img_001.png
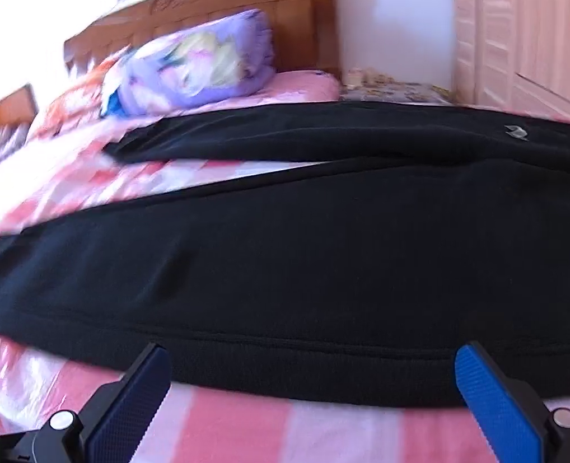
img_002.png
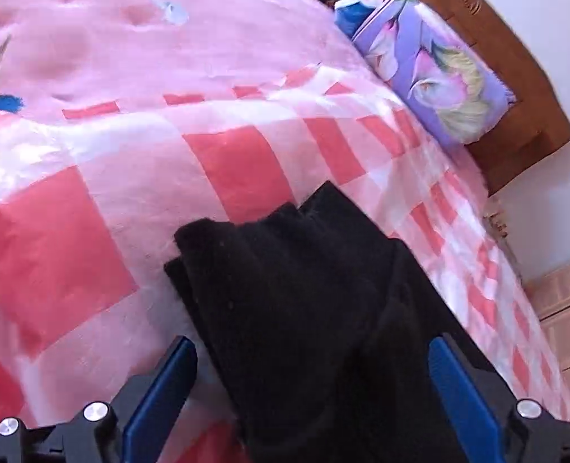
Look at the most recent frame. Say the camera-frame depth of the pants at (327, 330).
14.1 cm
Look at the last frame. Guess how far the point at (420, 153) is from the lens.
45.8 cm
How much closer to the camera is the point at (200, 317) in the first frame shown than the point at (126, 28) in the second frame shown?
14.6 cm
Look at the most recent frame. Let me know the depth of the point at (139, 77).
31.8 cm
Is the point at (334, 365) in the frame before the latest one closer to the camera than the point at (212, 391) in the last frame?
no
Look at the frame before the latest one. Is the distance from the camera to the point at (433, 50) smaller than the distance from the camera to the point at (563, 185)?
no
